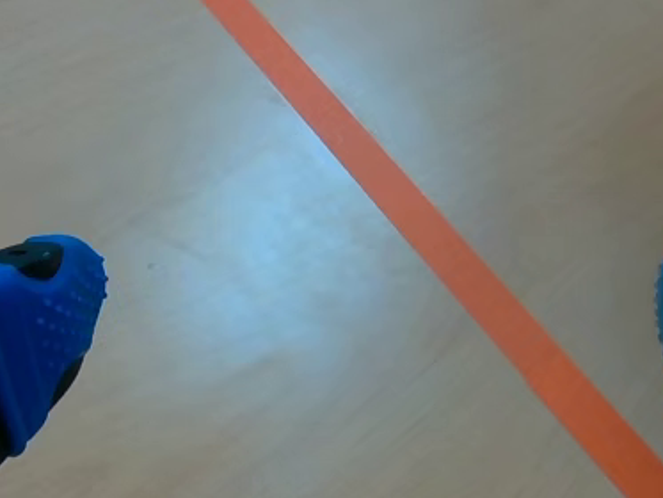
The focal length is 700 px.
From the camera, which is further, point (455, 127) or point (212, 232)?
point (455, 127)

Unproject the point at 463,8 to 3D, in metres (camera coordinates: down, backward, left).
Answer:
(-0.116, -0.332, -0.063)

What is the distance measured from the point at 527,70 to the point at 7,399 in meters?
0.283

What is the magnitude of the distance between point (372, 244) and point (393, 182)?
0.030m

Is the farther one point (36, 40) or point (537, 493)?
point (36, 40)

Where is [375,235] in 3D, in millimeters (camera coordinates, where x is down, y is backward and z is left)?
(-5, -276, -17)

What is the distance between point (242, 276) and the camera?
26.5 cm

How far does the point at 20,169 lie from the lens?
0.277m

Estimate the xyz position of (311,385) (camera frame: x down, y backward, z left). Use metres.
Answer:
(0.048, -0.249, 0.007)

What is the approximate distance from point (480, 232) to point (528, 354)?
5.2 centimetres

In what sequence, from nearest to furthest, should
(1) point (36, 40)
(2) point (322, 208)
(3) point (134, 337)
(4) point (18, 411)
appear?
(4) point (18, 411), (3) point (134, 337), (2) point (322, 208), (1) point (36, 40)

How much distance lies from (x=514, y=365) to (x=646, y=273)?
70 millimetres

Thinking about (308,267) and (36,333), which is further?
(308,267)

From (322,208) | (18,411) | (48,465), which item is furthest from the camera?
(322,208)

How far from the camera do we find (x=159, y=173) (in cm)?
28.1

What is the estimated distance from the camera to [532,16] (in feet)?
1.093

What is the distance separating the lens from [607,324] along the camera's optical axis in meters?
0.268

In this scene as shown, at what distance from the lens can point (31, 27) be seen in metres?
0.308

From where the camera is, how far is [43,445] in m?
0.233

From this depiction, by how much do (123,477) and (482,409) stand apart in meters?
0.125

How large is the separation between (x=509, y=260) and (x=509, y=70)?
0.096 m

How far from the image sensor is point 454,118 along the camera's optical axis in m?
0.303

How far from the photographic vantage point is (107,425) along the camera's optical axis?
0.780 ft
